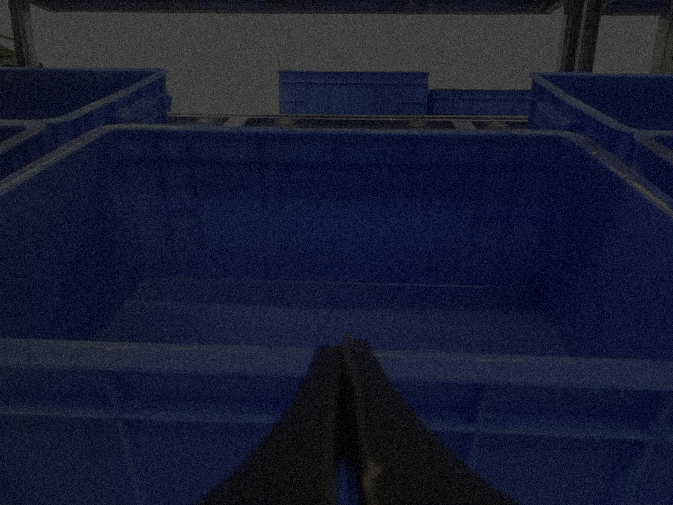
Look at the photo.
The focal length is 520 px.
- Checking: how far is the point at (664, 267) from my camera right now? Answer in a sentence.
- Judging by eye, the point at (664, 267) is 30.9 centimetres from the camera.
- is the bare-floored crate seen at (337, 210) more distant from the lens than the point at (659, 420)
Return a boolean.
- True
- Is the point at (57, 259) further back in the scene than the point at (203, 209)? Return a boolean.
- False
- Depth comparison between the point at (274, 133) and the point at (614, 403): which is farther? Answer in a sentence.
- Of the point at (274, 133) and the point at (614, 403), the one with the larger depth is the point at (274, 133).
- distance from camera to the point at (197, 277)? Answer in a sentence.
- From the viewpoint of this photo, the point at (197, 277) is 53.6 centimetres away.
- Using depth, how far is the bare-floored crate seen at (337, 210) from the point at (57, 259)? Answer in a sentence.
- Measured in 3D, the distance from the bare-floored crate seen at (337, 210) to the point at (57, 259) is 23.9 centimetres.
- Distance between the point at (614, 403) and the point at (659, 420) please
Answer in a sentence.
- distance from the point at (614, 403) to the point at (659, 420) is roughly 1.8 centimetres
